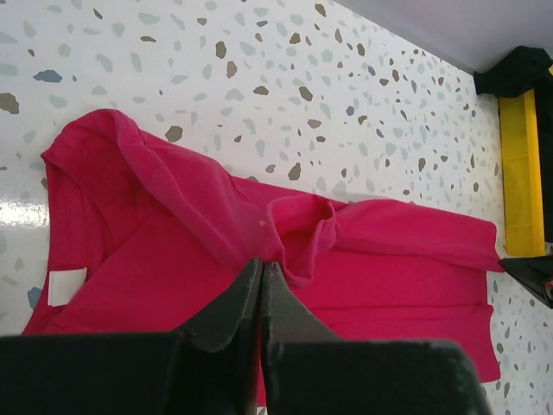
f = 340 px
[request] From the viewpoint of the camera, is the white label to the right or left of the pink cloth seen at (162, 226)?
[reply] left
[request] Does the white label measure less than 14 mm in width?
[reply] no
